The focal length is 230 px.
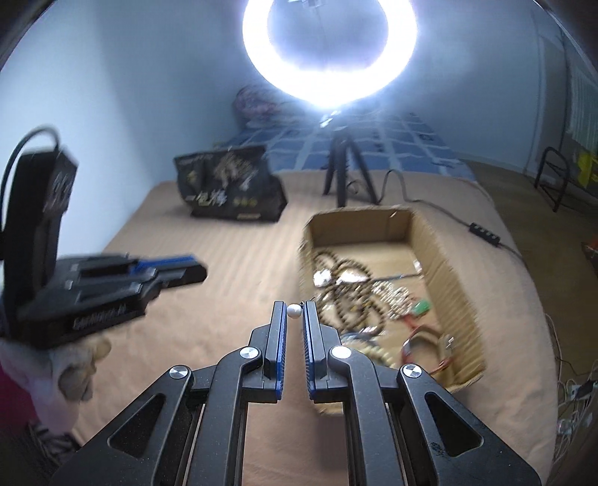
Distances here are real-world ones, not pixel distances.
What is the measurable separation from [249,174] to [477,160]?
5.755ft

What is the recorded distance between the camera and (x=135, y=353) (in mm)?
254

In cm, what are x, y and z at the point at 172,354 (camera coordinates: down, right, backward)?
(14.1, -16.1, -25.3)

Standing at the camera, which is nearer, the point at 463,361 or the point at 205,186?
the point at 463,361

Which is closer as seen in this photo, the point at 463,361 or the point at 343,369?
the point at 343,369

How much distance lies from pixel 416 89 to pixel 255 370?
1664 mm

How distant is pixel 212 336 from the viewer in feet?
0.883

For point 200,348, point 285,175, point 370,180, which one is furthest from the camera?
point 285,175

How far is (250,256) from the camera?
1.209ft

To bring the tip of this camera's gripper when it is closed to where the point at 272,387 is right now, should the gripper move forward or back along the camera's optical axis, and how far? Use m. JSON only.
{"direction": "back", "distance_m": 0.063}

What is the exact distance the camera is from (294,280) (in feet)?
1.054

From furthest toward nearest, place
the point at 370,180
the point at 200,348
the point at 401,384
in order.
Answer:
the point at 370,180 → the point at 200,348 → the point at 401,384

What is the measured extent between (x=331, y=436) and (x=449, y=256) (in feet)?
0.994

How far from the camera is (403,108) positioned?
1.188 meters

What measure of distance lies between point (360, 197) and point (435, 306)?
0.910ft

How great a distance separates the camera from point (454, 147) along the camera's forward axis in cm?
124.2

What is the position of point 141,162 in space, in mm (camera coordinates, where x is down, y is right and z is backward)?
(-269, -477, -567)

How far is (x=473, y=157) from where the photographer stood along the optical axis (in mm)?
1224

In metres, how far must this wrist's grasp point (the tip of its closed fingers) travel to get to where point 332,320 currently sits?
0.147

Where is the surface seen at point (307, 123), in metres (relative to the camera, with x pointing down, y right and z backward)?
(-0.598, 0.065, -0.983)

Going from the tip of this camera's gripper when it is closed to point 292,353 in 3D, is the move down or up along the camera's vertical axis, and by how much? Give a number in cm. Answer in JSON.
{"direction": "down", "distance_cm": 8.3}

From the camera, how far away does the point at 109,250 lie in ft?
1.481

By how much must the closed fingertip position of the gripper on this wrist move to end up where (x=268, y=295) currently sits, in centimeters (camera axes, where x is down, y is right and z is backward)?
(2.7, -3.6, -17.9)

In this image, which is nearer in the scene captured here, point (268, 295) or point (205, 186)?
point (268, 295)

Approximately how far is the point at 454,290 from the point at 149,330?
0.412 metres

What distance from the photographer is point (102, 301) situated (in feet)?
0.273

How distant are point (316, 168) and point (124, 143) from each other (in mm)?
577
